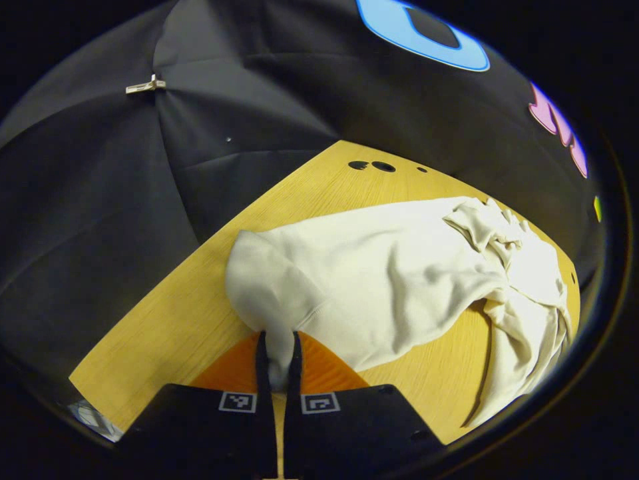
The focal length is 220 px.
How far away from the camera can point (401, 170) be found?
1.460ft

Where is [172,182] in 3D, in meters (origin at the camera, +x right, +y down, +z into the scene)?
(-0.350, -0.166, 0.412)

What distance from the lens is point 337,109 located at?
436 millimetres

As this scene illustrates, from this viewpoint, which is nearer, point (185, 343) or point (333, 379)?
point (333, 379)

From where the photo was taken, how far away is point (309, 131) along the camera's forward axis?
1.613ft

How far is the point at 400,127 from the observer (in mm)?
426

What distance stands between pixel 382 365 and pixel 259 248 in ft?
0.507

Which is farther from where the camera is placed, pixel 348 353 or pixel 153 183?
pixel 153 183

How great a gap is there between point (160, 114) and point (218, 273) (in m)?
0.475

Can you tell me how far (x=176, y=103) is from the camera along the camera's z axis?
1.044ft

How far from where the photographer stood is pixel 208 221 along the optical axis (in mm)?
516

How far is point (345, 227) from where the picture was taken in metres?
0.240

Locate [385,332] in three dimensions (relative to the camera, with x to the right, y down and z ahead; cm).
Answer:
(5.7, 8.5, 15.6)

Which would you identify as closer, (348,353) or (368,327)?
(348,353)

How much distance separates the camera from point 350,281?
188 millimetres

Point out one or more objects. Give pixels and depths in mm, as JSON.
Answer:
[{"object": "cream garment", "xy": [389, 280], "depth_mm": 196}, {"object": "wooden worktop", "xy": [176, 320], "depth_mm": 134}]

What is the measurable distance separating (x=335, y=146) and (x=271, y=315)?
0.501 m

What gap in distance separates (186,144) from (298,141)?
0.285 meters
